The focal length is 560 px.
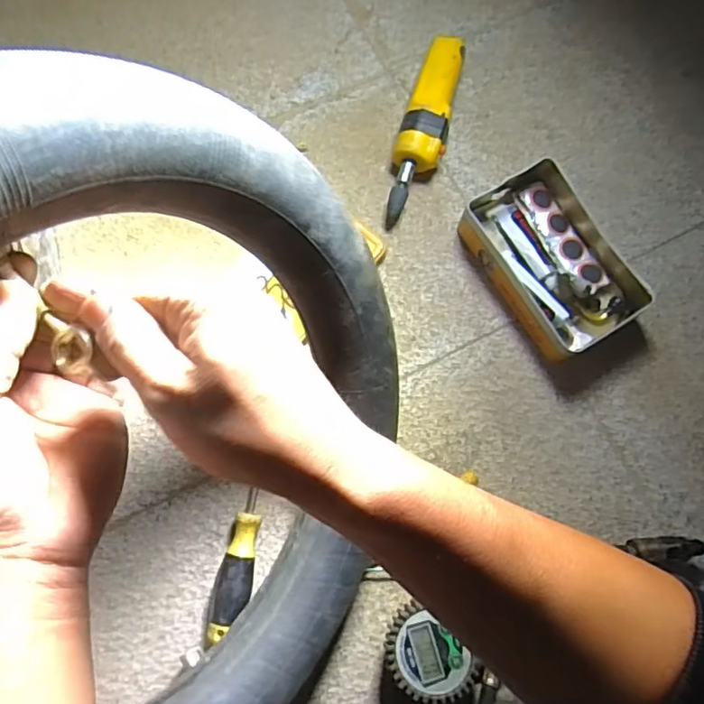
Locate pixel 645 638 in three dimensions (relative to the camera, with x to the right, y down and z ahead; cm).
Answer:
(11.5, 11.3, 21.9)

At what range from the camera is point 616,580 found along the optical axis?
231 mm

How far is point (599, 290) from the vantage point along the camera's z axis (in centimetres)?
53.8

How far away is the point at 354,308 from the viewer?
392 millimetres

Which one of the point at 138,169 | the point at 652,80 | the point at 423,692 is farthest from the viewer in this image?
the point at 652,80

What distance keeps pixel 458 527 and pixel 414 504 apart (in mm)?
21

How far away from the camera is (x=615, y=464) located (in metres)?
0.510

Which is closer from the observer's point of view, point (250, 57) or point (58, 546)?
point (58, 546)

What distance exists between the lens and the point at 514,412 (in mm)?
520

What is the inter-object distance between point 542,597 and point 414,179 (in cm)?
44.6

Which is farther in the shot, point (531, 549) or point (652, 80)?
point (652, 80)

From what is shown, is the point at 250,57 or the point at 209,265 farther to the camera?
the point at 250,57

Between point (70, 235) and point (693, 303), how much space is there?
24.23 inches

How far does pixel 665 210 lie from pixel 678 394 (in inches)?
7.33

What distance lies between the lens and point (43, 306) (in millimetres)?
235

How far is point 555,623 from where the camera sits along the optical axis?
0.720 feet

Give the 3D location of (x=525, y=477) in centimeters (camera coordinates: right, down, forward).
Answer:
(16.0, 11.6, 51.2)

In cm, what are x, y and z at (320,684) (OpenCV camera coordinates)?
(-2.6, 28.1, 47.1)

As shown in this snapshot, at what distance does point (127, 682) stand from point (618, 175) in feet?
2.158

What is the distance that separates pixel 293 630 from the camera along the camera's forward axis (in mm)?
404

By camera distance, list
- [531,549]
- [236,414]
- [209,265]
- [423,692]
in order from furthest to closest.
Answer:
[209,265] → [423,692] → [531,549] → [236,414]

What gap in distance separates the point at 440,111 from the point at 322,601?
0.453 m

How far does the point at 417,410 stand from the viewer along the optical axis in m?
0.521
